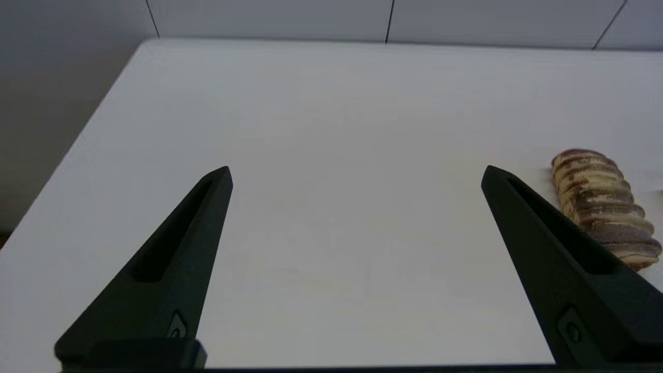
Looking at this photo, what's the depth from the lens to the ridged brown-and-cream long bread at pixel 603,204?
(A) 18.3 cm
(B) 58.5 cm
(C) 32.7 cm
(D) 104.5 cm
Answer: (C) 32.7 cm
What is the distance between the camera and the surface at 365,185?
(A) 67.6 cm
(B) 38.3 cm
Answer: (B) 38.3 cm
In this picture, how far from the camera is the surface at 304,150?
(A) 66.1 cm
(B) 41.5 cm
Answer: (B) 41.5 cm
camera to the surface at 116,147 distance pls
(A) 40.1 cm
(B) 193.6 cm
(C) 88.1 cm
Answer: (A) 40.1 cm
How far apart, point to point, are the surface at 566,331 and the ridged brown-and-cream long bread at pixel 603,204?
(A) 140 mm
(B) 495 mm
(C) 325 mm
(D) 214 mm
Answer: (C) 325 mm
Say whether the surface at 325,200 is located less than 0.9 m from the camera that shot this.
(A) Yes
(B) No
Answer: (A) Yes
